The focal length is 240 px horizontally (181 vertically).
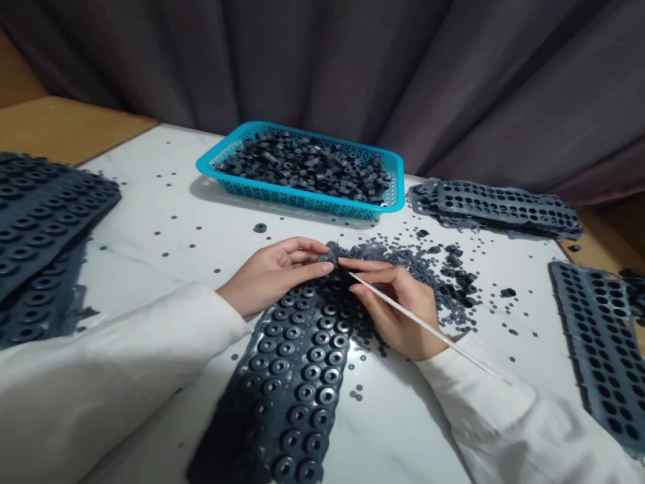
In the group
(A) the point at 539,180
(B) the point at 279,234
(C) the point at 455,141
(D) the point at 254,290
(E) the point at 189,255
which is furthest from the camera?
(A) the point at 539,180

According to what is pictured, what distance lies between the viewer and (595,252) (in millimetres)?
406

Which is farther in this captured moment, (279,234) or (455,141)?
(455,141)

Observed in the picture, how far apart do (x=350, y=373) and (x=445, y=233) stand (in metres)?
0.29

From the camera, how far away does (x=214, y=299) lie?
21.4cm

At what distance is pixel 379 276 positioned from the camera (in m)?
0.22

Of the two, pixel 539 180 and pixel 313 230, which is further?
pixel 539 180

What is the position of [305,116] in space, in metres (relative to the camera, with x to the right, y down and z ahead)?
(-0.029, -0.289, 0.399)

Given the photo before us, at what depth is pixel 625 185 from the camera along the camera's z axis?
0.39 meters

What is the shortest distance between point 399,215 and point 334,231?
127 mm

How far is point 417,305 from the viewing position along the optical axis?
20.4cm

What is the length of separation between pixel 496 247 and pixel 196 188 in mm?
490

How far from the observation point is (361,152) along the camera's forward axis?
1.382 ft

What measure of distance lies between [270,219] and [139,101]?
376 millimetres

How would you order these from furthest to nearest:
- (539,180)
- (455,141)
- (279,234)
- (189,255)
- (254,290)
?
1. (539,180)
2. (455,141)
3. (279,234)
4. (189,255)
5. (254,290)

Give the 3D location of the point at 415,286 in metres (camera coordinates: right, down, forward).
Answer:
(0.080, 0.050, 0.206)

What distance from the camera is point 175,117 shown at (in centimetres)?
43.7

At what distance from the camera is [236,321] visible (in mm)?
214

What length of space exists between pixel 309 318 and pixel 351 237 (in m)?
0.15

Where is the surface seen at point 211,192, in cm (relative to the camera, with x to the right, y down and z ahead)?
(-15.8, -9.8, 36.6)

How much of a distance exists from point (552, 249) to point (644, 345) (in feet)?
0.64

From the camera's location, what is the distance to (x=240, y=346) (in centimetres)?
25.2

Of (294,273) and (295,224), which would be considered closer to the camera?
(294,273)
